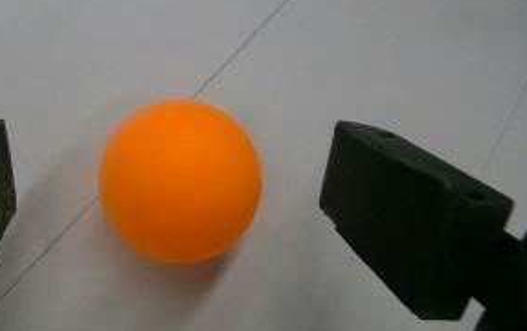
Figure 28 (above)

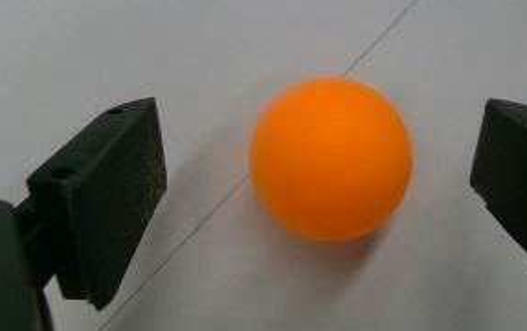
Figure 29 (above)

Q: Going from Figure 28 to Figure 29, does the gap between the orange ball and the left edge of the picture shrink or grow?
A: grow
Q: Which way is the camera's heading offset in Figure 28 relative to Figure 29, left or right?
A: right
